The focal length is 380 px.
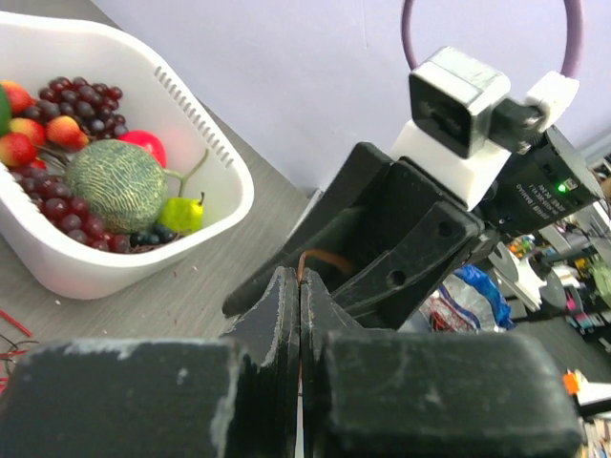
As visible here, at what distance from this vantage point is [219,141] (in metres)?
0.535

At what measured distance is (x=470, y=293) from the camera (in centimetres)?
93.7

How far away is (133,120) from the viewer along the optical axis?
1.932 feet

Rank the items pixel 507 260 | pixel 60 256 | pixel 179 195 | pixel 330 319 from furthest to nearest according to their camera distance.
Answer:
pixel 507 260 > pixel 179 195 > pixel 60 256 > pixel 330 319

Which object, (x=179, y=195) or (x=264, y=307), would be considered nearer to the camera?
(x=264, y=307)

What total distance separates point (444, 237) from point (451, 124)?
0.055 metres

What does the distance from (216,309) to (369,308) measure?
393 mm

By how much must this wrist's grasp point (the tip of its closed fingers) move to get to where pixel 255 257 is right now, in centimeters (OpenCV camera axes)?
(-8.6, 2.8, 51.0)

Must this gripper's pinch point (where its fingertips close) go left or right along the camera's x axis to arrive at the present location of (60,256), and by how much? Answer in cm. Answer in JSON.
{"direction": "left", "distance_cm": 21.4}

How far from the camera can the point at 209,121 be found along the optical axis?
0.538m

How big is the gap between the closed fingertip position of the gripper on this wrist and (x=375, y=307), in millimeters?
75

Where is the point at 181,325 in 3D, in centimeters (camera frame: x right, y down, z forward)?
(-16.8, 12.8, 50.5)

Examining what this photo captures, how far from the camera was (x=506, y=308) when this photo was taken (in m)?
0.919

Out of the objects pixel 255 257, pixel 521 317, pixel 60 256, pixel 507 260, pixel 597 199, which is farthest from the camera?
pixel 521 317

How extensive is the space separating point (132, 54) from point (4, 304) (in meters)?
0.369

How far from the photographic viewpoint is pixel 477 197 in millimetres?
198

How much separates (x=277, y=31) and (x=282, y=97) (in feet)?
0.423

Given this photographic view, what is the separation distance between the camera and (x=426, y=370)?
3.3cm

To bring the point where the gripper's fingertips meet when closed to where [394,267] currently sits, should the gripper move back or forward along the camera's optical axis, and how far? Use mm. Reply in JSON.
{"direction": "forward", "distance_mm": 36}

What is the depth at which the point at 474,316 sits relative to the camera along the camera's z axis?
3.211 feet

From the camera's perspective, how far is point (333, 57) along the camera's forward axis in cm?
72.9

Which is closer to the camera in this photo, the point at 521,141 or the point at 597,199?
the point at 521,141

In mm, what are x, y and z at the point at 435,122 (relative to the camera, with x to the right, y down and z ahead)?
(66, -55, 190)

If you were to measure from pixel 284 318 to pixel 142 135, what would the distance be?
53.0 cm

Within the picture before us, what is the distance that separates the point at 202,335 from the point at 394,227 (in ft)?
1.300

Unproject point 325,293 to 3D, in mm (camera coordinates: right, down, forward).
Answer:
(6, 19, 113)

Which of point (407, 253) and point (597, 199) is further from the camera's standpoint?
point (597, 199)
